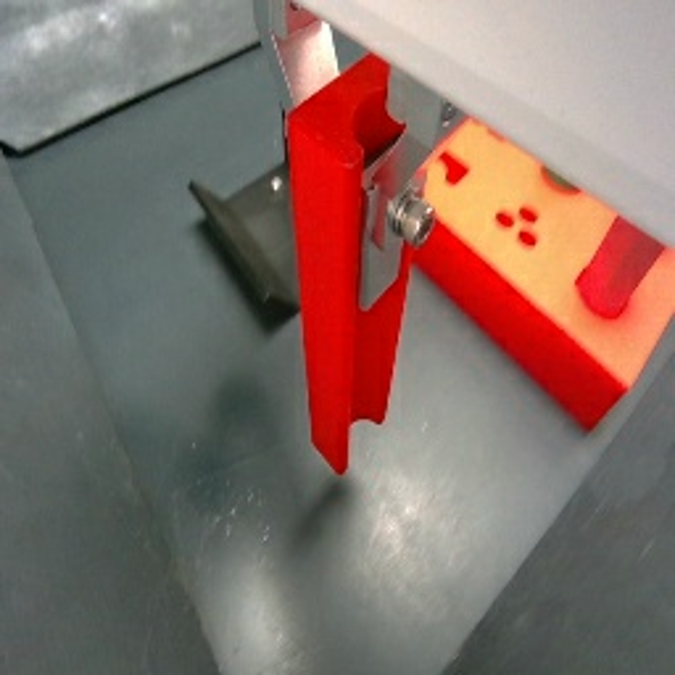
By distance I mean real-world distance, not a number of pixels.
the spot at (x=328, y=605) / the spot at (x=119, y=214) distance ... 316 mm
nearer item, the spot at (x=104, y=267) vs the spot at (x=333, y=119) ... the spot at (x=333, y=119)
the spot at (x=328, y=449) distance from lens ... 230 mm
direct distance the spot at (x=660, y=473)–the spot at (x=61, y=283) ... 448 mm
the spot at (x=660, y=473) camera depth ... 245 mm
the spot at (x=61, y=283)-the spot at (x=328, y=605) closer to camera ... the spot at (x=328, y=605)
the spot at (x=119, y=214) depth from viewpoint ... 383 mm
